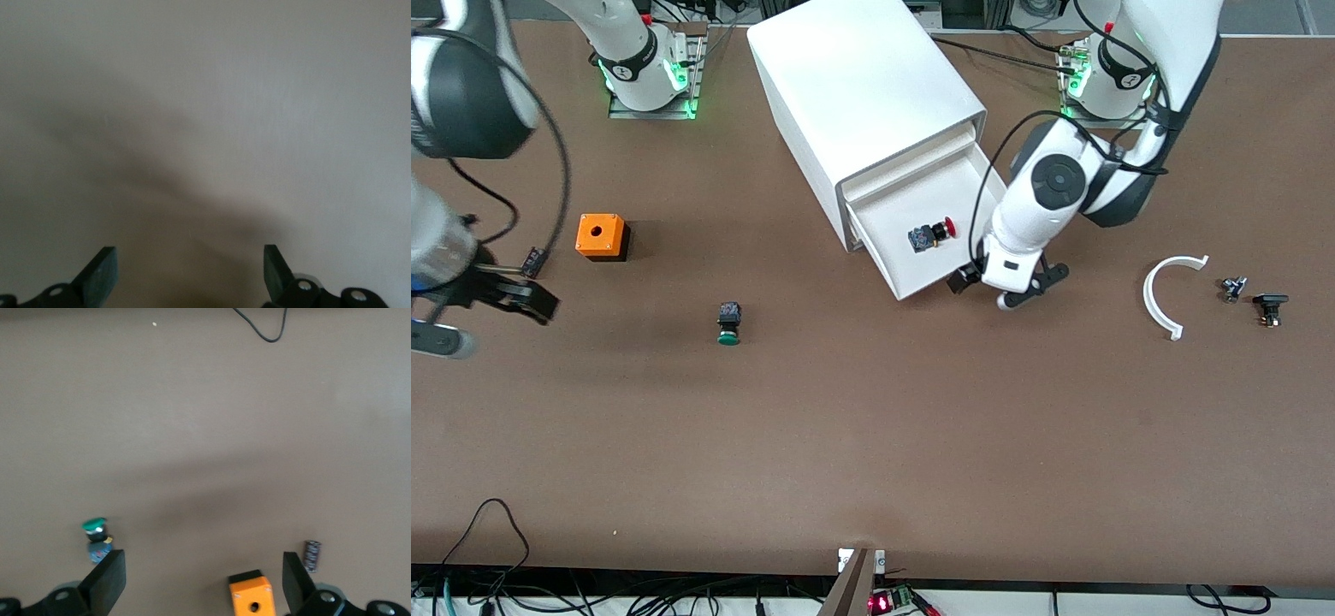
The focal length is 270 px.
Q1. Which way is the green-capped button near column 98, row 536, left or right of the gripper jaws?
1: right 2: left
A1. 2

Q2. tcp to the green-capped button near column 98, row 536 along the approach axis, how far
1: 6.7 cm 2: 68.4 cm 3: 31.5 cm 4: 14.5 cm
A2. 3

